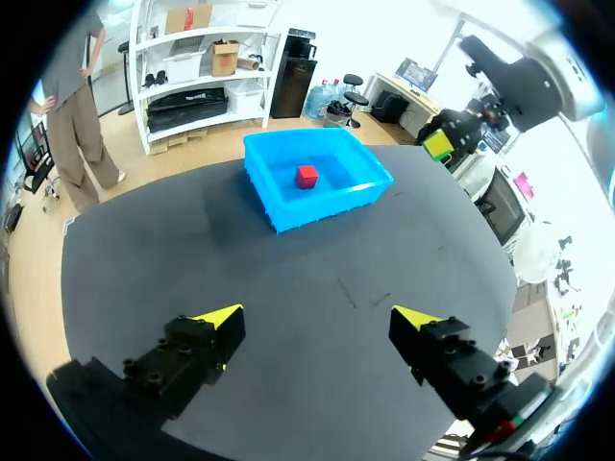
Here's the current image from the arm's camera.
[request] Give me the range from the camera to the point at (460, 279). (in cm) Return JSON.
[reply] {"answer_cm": 36.8}
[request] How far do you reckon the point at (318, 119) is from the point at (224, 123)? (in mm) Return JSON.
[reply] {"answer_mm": 998}
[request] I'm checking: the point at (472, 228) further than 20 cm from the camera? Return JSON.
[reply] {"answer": true}
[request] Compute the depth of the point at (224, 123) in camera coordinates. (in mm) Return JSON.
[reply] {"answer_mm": 1529}
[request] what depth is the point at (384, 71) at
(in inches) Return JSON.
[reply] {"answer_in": 73.8}
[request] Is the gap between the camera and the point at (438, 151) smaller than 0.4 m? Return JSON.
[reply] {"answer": true}
